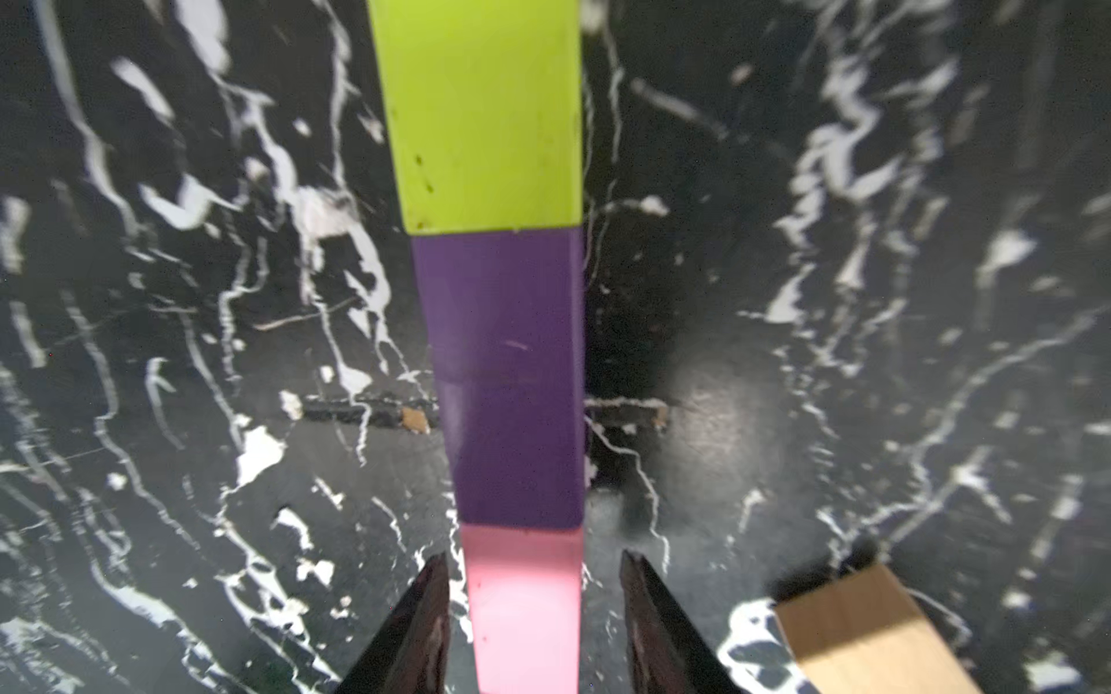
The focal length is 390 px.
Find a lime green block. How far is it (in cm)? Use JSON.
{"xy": [476, 61], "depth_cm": 5.5}
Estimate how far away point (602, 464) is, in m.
0.095
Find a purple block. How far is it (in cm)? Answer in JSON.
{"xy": [499, 283], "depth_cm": 6.6}
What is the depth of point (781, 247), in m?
0.073
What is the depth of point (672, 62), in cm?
6.5
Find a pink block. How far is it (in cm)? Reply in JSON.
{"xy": [522, 565], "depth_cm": 8.9}
